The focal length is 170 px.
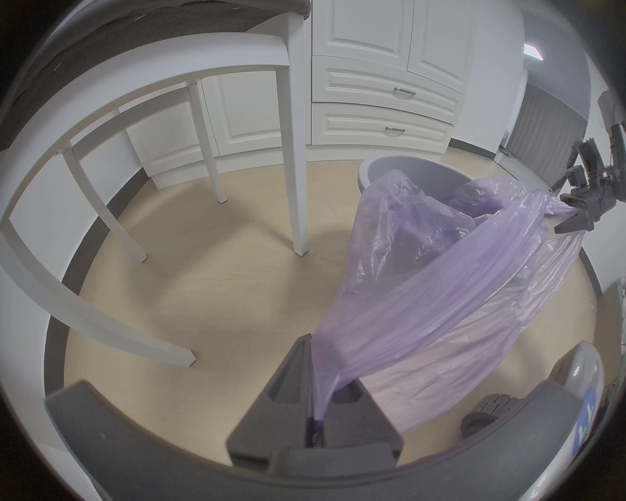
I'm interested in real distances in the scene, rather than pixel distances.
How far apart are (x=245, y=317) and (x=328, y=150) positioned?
0.75 metres

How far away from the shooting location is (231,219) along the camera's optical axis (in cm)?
49.0

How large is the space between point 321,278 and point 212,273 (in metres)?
0.26

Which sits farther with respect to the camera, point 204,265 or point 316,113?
point 316,113

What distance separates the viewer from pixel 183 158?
575mm

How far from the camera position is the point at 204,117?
18.86 inches

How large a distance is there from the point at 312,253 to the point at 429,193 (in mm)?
280

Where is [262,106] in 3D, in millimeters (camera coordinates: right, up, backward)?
(-193, 553, -506)

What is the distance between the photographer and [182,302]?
319mm

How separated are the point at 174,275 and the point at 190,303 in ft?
0.36

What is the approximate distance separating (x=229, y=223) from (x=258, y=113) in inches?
18.01

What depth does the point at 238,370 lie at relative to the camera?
0.803 ft

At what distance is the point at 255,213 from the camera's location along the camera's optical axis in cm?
50.3

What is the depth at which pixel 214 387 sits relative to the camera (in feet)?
0.72

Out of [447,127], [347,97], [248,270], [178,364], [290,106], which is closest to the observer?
[290,106]

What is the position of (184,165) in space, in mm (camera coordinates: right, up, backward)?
(-588, 395, -604)

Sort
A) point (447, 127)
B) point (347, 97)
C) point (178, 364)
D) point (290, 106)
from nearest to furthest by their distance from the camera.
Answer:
1. point (290, 106)
2. point (178, 364)
3. point (347, 97)
4. point (447, 127)

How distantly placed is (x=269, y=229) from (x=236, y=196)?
239mm

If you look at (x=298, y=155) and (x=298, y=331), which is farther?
(x=298, y=331)

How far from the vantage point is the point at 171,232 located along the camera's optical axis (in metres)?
0.46

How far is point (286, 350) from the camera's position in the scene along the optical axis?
273 millimetres

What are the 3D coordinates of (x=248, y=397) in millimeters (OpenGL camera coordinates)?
(-107, -243, -215)

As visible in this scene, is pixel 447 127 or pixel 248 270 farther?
pixel 447 127
